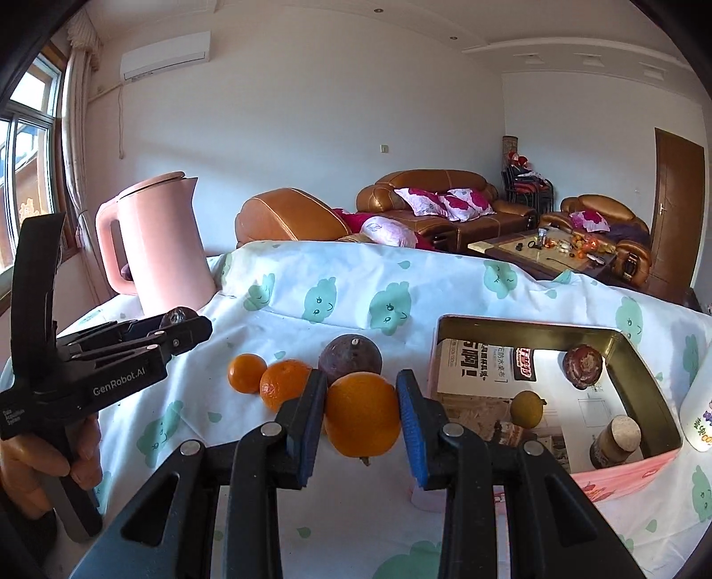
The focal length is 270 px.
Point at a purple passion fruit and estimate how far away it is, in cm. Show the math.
Location: (352, 356)
Endpoints: (317, 365), (379, 350)
Size in pixels = √((379 − 317)² + (365 − 350)²) = 64 px
Actual size ≈ 4.9 cm
Depth = focal length × actual size / size in pixels = 270 × 4.9 / 64 = 20.7 cm
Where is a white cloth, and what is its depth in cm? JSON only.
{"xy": [401, 285], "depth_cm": 29.2}
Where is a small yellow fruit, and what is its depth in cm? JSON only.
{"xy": [527, 408], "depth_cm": 15.8}
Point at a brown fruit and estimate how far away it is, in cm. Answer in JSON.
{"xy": [582, 365], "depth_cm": 17.7}
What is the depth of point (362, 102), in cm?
220.1
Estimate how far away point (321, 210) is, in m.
1.235
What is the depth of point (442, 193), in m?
2.690
